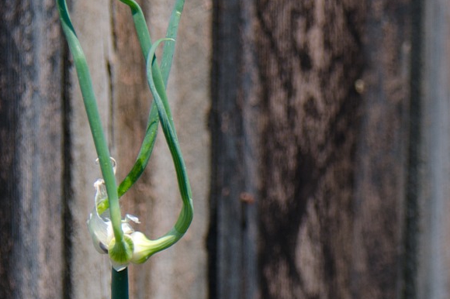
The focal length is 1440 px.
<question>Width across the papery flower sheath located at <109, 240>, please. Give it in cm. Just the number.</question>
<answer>2.2</answer>
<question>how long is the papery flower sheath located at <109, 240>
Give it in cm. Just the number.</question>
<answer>4.0</answer>
